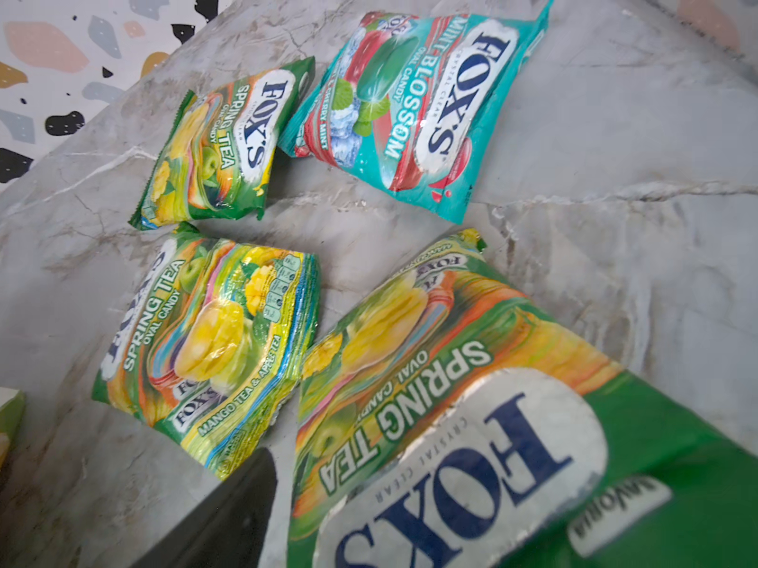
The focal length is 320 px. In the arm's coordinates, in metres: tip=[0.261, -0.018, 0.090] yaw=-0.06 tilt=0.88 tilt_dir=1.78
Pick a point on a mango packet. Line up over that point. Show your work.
Mango packet: pixel (212, 168)
Going straight down, the gripper lands at: (459, 444)
Error right in the image ≈ -0.172 m
Error up in the image ≈ 0.175 m
Image right, in the arm's axes = (cos(yaw), sin(yaw)) = (cos(-0.06), sin(-0.06)) = (0.998, -0.060)
Image up, in the arm's axes = (-sin(yaw), cos(yaw)) = (0.060, 0.998)
Move = error right * image right + error up * image up = -0.172 * (0.998, -0.060) + 0.175 * (0.060, 0.998) = (-0.161, 0.185) m
New position = tip + move = (0.261, -0.018) + (-0.161, 0.185) = (0.100, 0.167) m
Length of the move = sqrt((-0.161)^2 + 0.185^2) = 0.245 m
Already lined up (within 0.02 m)? 0.245 >= 0.02, so no
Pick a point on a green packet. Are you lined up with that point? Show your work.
Green packet: pixel (205, 353)
Going straight down, the gripper lands at: (459, 444)
Error right in the image ≈ -0.154 m
Error up in the image ≈ 0.046 m
Image right, in the arm's axes = (cos(yaw), sin(yaw)) = (cos(-0.06), sin(-0.06)) = (0.998, -0.060)
Image up, in the arm's axes = (-sin(yaw), cos(yaw)) = (0.060, 0.998)
Move = error right * image right + error up * image up = -0.154 * (0.998, -0.060) + 0.046 * (0.060, 0.998) = (-0.151, 0.055) m
New position = tip + move = (0.261, -0.018) + (-0.151, 0.055) = (0.110, 0.037) m
Length of the move = sqrt((-0.151)^2 + 0.055^2) = 0.161 m
Lined up (within 0.02 m)? 0.161 >= 0.02, so no
